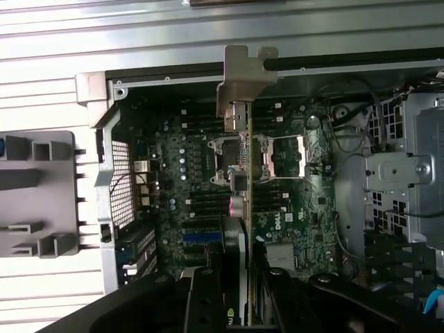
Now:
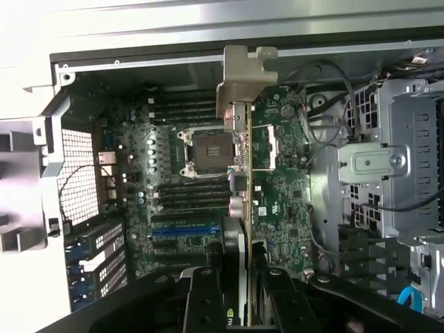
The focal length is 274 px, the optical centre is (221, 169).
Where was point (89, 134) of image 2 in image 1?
[127, 144]
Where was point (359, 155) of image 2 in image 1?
[386, 164]
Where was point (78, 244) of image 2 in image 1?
[122, 249]
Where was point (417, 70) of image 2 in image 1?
[441, 85]
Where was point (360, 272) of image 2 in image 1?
[387, 275]
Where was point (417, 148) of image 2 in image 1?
[440, 157]
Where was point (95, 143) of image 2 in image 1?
[131, 152]
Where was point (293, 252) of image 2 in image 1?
[318, 256]
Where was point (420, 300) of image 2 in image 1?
out of view
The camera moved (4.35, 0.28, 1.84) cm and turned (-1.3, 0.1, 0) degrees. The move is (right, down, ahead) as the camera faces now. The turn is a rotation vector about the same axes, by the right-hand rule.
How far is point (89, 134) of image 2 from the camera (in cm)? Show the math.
Same point in image 1: (127, 144)
Lens distortion: small
Corrected for the turn = (127, 144) rotated by (1.3, -0.1, 0) degrees = (126, 138)
Disparity in x = 126 - 89 = 37 px
Pixels from centre = 126 - 221 = -95 px
Depth = (focal length × move right - pixels from centre × move ahead) / disparity = (274 × 4.35 - (-95) × 1.84) / 37 = (1191.9 - (-174.8)) / 37 = 1366.7 / 37 = 36.9 cm
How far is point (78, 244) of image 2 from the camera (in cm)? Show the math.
Same point in image 1: (122, 249)
Lens distortion: small
Corrected for the turn = (122, 249) rotated by (1.3, -0.1, 0) degrees = (122, 242)
Disparity in x = 122 - 78 = 44 px
Pixels from centre = 122 - 221 = -99 px
Depth = (focal length × move right - pixels from centre × move ahead) / disparity = (274 × 4.35 - (-99) × 1.84) / 44 = (1191.9 - (-182.16)) / 44 = 1374.06 / 44 = 31.2 cm
